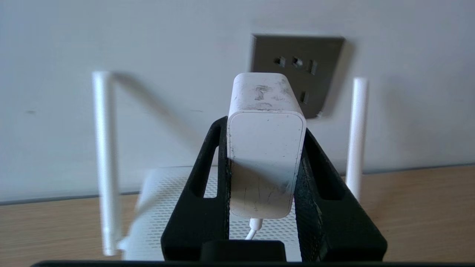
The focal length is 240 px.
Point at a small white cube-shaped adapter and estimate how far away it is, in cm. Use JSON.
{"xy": [266, 119], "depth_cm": 9.4}
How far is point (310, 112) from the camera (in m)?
0.264
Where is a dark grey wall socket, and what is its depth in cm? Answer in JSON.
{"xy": [299, 56], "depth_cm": 22.2}
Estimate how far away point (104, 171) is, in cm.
22.0
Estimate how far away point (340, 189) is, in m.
0.087
